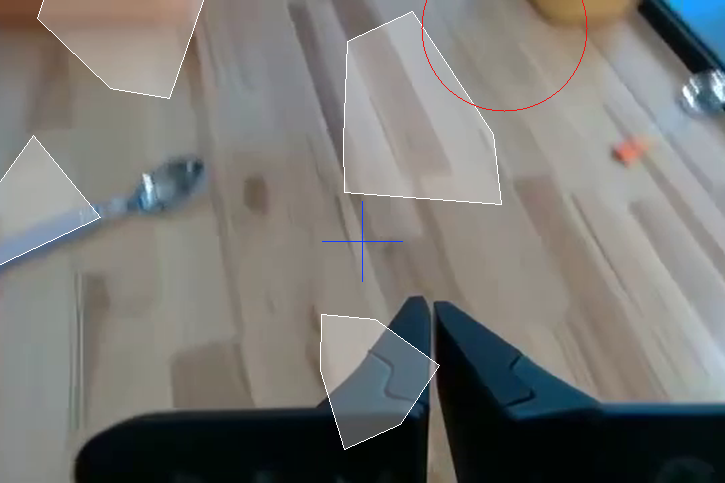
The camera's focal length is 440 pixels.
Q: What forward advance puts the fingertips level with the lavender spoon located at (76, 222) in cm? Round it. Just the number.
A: 17
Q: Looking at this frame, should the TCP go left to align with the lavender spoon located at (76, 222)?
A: yes
